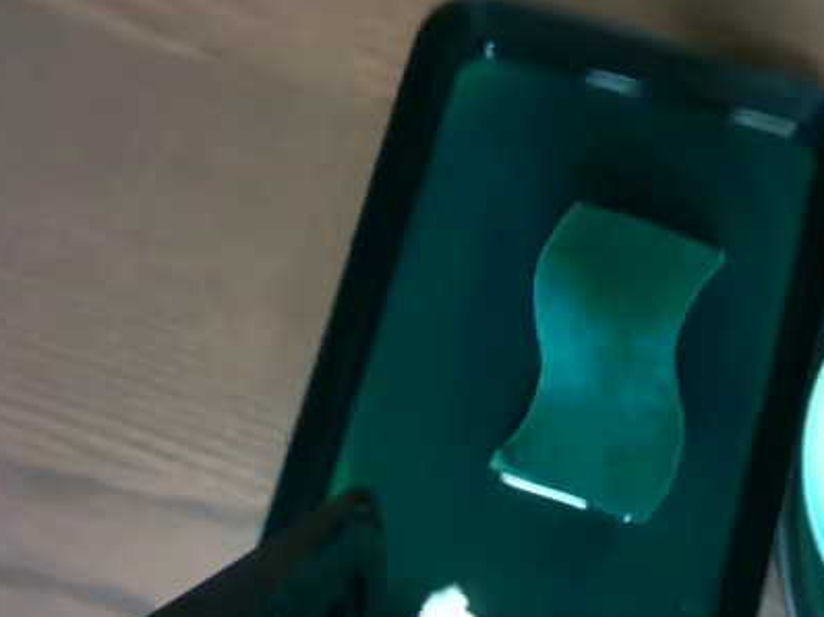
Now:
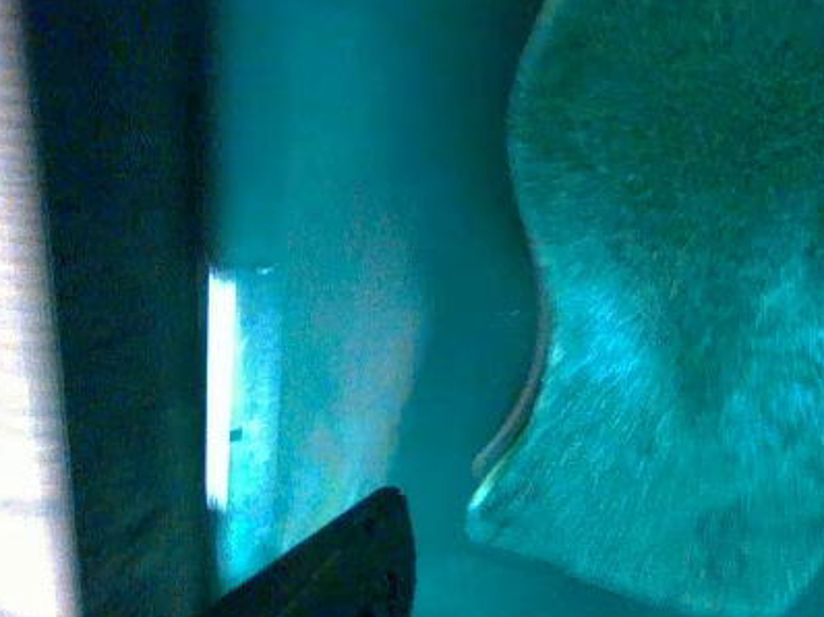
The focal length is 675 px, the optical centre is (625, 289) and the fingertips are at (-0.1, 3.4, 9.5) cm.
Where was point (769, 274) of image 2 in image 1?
[638, 340]
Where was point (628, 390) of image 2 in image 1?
[575, 391]
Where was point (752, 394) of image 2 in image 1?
[634, 394]
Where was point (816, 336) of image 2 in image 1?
[661, 371]
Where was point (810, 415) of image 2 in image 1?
[661, 407]
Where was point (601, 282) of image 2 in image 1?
[566, 345]
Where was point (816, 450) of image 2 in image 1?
[665, 424]
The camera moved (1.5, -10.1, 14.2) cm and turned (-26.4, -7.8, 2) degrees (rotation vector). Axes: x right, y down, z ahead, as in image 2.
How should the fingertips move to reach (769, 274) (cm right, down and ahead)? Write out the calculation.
In image 1: (638, 340)
Lens distortion: small
With the camera's turn undone = (638, 340) rotated by (26.4, 7.8, -2) degrees = (733, 11)
Disparity in y = 11 - 274 = -263 px
Pixels from centre = 11 - 289 = -278 px
Depth = (focal length · move down - pixels from centre · move ahead) / disparity = (675 · (-10.1) - (-278) · 14.2) / (-263) = (-6817.5 - (-3947.6)) / (-263) = -2869.9 / (-263) = 10.9 cm
Right of the camera = (x - centre x) · depth / focal length = (769 - 625) · 10.9 / 675 = 2.3 cm
Down from the camera = (y - centre y) · depth / focal length = (274 - 289) · 10.9 / 675 = -0.2 cm
Offset = (right, down, depth) - fingertips = (2.3, -0.2, 10.9) - (-0.1, 3.4, 9.5) = (2.4, -3.6, 1.4) cm
Between the fingers? no
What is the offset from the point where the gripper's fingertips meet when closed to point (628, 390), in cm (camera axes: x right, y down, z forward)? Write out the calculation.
In image 1: (575, 391)
Lens distortion: small
With the camera's turn undone = (575, 391) rotated by (26.4, 7.8, -2) degrees = (667, 72)
Disparity in y = 72 - 390 = -318 px
Pixels from centre = 72 - 289 = -217 px
Depth = (focal length · move down - pixels from centre · move ahead) / disparity = (675 · (-10.1) - (-217) · 14.2) / (-318) = (-6817.5 - (-3081.4)) / (-318) = -3736.1 / (-318) = 11.7 cm
Right of the camera = (x - centre x) · depth / focal length = (628 - 625) · 11.7 / 675 = 0.1 cm
Down from the camera = (y - centre y) · depth / focal length = (390 - 289) · 11.7 / 675 = 1.8 cm
Offset = (right, down, depth) - fingertips = (0.1, 1.8, 11.7) - (-0.1, 3.4, 9.5) = (0.2, -1.6, 2.2) cm
Between the fingers? no
